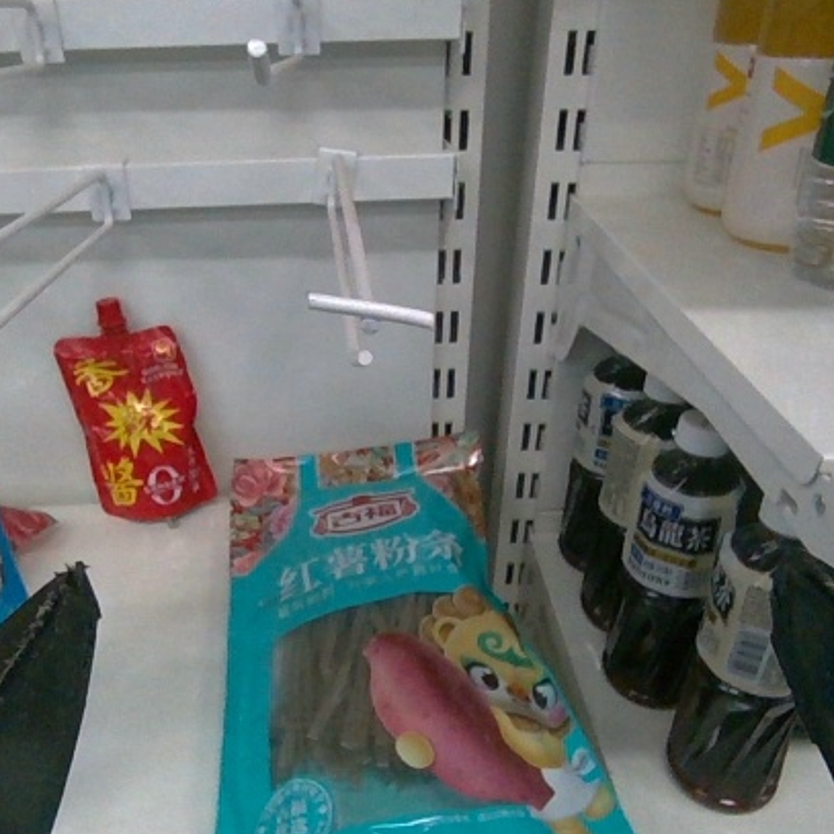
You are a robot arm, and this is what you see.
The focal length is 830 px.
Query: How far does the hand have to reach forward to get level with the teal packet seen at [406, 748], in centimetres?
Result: It's 19.6 cm.
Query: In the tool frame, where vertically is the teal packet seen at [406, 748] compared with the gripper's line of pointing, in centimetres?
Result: That's 28.2 cm down, gripper frame.
